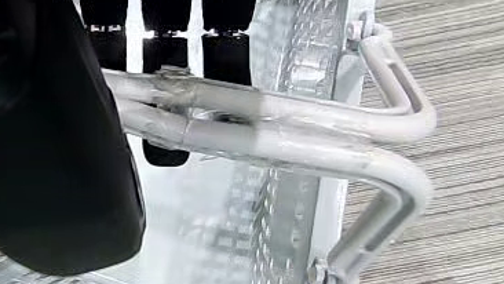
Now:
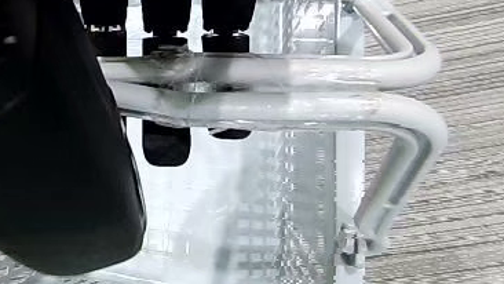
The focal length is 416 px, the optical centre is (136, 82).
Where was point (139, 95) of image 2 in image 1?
moved
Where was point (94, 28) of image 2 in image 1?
on the gripper
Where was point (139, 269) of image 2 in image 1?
hidden
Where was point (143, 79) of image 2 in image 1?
moved
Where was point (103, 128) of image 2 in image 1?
on the gripper
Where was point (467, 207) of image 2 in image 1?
hidden
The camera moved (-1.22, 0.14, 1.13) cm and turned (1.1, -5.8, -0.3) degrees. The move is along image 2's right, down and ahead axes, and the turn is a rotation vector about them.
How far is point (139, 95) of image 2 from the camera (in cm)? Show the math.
Match in image 1: it moved, so can't triangulate
Estimated depth ≈ 9.1 cm
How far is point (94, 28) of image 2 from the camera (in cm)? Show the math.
Match in image 1: it moves with the camera, so can't triangulate
Estimated depth ≈ 12.2 cm
